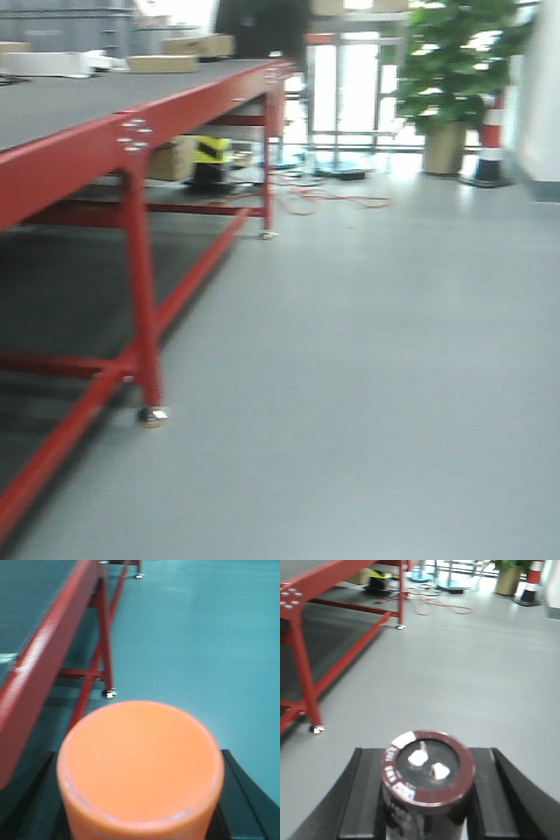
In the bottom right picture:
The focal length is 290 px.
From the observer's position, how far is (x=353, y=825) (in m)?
0.088

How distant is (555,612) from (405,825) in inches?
131.11

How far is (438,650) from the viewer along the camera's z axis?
93.10 inches

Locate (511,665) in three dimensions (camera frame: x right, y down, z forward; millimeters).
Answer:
(702, -261, 2195)

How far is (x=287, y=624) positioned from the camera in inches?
49.52

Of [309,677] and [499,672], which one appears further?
[499,672]

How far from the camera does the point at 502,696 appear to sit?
188.5 centimetres

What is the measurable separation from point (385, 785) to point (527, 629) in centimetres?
291.6

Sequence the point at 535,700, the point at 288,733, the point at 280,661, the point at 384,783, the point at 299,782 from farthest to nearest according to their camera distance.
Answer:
the point at 280,661 > the point at 535,700 > the point at 288,733 > the point at 299,782 > the point at 384,783

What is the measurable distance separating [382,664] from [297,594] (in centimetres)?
96.0

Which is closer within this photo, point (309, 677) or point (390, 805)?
point (390, 805)

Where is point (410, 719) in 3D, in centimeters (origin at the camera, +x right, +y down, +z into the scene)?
(-5.6, 11.4, 168.9)

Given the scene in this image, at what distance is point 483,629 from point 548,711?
1186 millimetres

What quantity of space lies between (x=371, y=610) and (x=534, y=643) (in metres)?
1.507

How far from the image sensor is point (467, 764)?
106 mm

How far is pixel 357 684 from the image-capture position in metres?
1.955

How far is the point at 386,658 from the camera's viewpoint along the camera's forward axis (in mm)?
2245

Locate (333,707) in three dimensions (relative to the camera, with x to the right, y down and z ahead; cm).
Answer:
(-52.2, 4.7, 175.9)

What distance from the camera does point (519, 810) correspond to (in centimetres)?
8.9

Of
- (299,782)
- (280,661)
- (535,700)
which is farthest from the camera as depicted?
(280,661)

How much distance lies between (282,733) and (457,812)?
1.656 meters

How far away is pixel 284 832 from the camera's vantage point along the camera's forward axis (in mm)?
1159

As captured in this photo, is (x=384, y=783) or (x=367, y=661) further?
(x=367, y=661)
